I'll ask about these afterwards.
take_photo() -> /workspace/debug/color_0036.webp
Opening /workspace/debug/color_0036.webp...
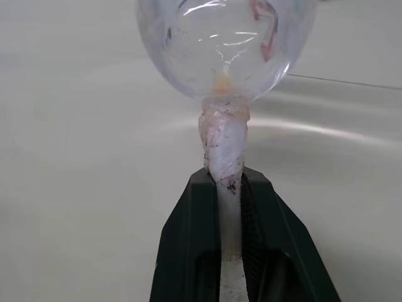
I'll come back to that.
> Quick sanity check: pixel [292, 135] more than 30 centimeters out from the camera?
no
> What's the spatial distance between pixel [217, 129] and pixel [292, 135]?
about 10.0 centimeters
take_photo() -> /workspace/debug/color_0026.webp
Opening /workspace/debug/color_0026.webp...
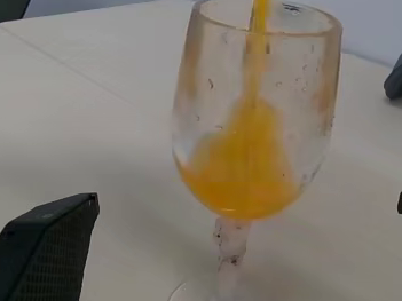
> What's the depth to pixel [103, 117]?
about 45.6 centimeters
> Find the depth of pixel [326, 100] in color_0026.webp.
about 18.2 centimeters
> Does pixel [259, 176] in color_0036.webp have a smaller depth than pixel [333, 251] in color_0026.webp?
yes
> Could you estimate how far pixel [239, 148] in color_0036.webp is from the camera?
about 8.0 centimeters
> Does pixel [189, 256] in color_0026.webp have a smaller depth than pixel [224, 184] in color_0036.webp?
no
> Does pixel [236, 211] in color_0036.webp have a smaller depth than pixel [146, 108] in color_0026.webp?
yes
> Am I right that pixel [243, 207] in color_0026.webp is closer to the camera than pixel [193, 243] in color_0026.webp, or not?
yes
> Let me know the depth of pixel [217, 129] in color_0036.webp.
about 8.0 centimeters
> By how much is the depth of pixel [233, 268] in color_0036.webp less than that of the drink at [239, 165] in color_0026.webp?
9.9 centimeters
